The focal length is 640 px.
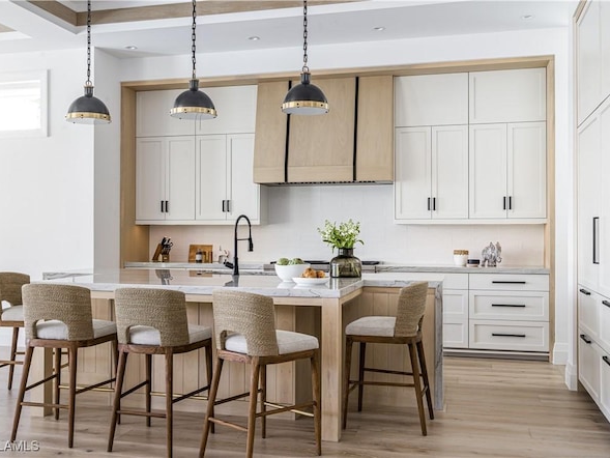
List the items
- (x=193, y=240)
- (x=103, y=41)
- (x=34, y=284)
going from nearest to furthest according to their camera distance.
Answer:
(x=34, y=284)
(x=103, y=41)
(x=193, y=240)

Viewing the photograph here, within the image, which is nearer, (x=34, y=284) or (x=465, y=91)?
(x=34, y=284)

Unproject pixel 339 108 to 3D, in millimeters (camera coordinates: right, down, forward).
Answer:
(338, -1194, 6322)

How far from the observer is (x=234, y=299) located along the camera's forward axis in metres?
3.16

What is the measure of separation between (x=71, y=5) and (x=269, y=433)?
4.34 meters

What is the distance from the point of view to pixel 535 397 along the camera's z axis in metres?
4.53

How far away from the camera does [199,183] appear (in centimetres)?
680

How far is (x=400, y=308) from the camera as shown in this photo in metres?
3.62

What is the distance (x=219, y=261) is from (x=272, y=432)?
342cm

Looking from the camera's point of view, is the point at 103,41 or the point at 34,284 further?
the point at 103,41

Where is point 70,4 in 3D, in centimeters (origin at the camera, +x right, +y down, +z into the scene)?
(-215, -206, 582)

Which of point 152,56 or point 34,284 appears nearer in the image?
point 34,284

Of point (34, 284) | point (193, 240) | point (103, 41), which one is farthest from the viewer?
point (193, 240)

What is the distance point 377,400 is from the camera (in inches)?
167

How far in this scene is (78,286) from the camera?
11.5 ft

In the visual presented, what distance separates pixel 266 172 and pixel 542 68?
111 inches

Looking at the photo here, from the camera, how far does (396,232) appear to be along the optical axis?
6691mm

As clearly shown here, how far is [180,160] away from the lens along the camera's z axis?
686 centimetres

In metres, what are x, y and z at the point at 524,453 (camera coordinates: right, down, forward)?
(1.16, 1.19, 3.40)

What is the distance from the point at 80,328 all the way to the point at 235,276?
44.9 inches

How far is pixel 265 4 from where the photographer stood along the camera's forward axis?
5.49 meters

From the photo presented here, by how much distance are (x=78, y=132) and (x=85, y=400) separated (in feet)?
9.71

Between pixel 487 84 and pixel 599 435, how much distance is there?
3.56m
